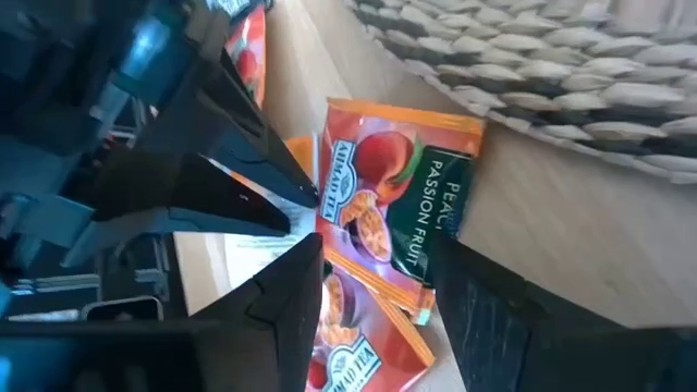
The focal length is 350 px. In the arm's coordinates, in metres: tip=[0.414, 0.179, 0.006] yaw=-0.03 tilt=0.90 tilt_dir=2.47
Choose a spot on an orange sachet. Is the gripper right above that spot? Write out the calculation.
Orange sachet: pixel (398, 207)
Where the gripper would land: (401, 255)
Offset right in the picture ≈ 0.000 m
Offset up in the picture ≈ 0.016 m
Picture right, in the arm's axes = (cos(yaw), sin(yaw)) = (cos(-0.03), sin(-0.03)) = (1.000, -0.030)
Picture up, in the arm's axes = (-sin(yaw), cos(yaw)) = (0.030, 1.000)
Move = offset right · picture right + offset up · picture up = 0.000 · (1.000, -0.030) + 0.016 · (0.030, 1.000) = (0.000, 0.016) m
Goal = tip + move = (0.414, 0.179) + (0.000, 0.016) = (0.414, 0.195) m
Length of the move = √(0.000² + 0.016²) = 0.016 m
Lined up (within 0.02 m)? 0.016 < 0.02, so yes
